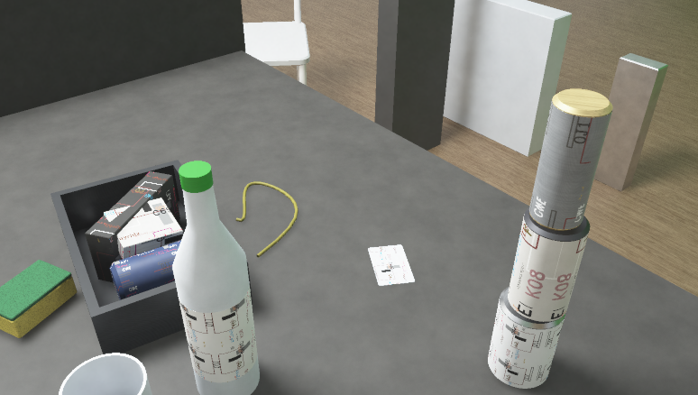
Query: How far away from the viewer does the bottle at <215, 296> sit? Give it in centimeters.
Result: 62.6 cm
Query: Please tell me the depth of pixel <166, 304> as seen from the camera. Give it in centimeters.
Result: 78.3 cm
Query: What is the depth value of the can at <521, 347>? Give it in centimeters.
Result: 70.2 cm
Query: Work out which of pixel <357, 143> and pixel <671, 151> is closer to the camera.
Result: pixel <357, 143>
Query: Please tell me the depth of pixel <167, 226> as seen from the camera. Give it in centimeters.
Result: 88.4 cm
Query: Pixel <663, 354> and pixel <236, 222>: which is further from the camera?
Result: pixel <236, 222>
